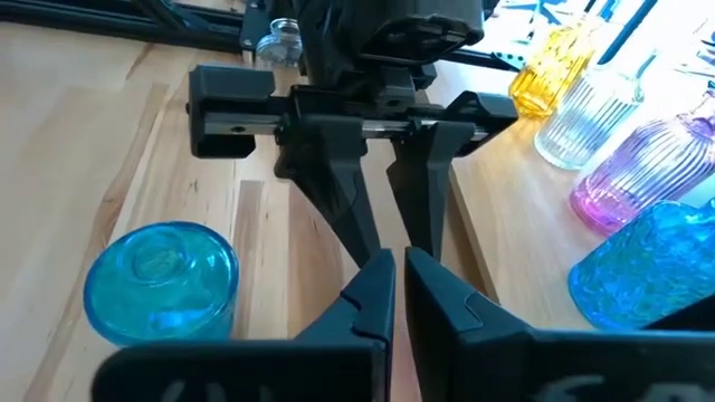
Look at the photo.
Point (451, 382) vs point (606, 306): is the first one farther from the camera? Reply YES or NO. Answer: NO
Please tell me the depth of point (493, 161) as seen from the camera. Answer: 14.3 inches
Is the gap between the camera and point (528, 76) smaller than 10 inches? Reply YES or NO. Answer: NO
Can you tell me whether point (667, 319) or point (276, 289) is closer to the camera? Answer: point (667, 319)
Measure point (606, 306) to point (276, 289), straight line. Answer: 9.3 inches
